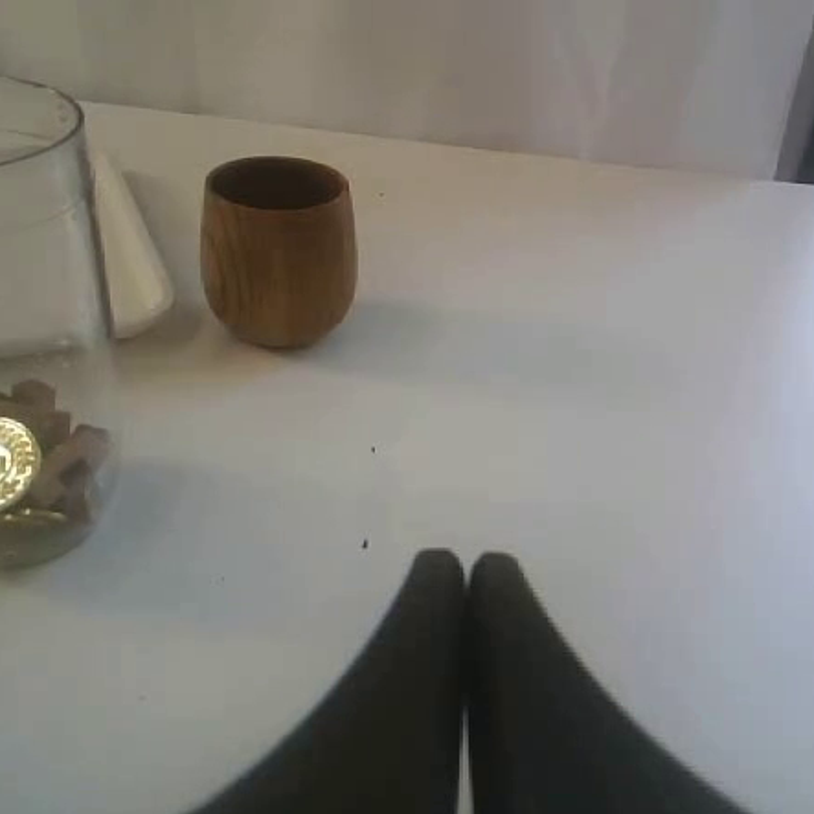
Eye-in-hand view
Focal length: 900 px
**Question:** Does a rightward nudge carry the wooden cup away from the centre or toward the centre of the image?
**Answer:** toward the centre

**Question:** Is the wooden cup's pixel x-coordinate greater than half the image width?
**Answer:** no

